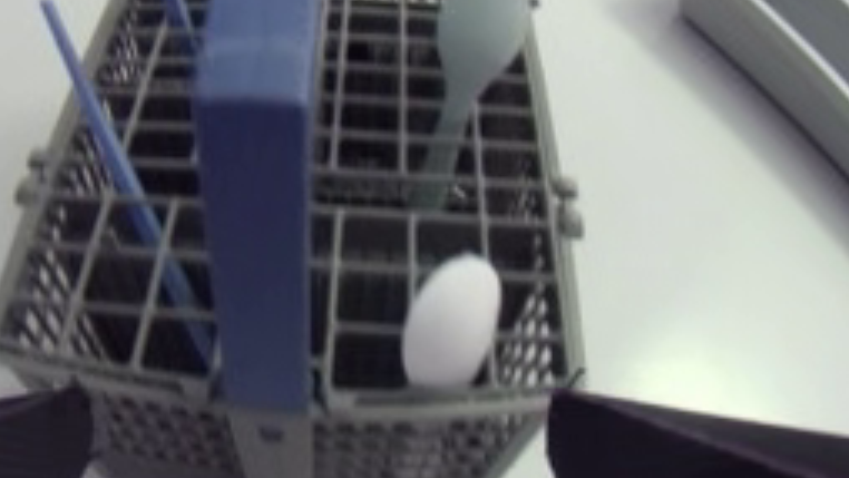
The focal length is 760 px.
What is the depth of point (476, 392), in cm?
16.9
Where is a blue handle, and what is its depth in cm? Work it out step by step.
Position in the image: (255, 98)
Edges: (201, 53), (315, 62)
Size in pixels = √((315 - 201)² + (62 - 53)²) = 114 px
Real size ≈ 1.6 cm
Depth = focal length × real size / size in pixels = 760 × 1.6 / 114 = 10.7 cm
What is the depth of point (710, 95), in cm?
39.9
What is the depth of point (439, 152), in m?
0.220
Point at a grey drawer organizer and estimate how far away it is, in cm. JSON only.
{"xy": [827, 1], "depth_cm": 39.1}
